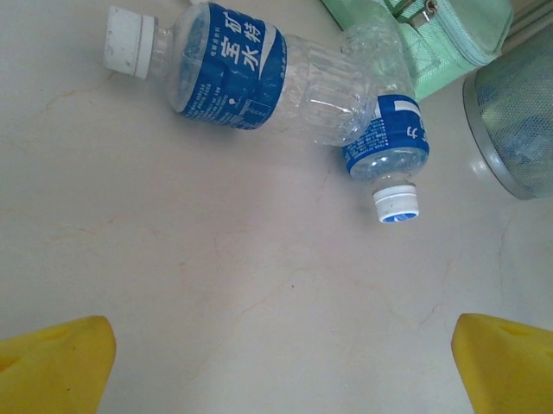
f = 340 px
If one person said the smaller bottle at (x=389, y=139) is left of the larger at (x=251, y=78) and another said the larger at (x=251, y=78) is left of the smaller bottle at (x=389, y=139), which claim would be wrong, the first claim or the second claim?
the first claim
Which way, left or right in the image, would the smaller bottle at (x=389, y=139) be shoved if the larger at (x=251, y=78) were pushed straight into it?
right
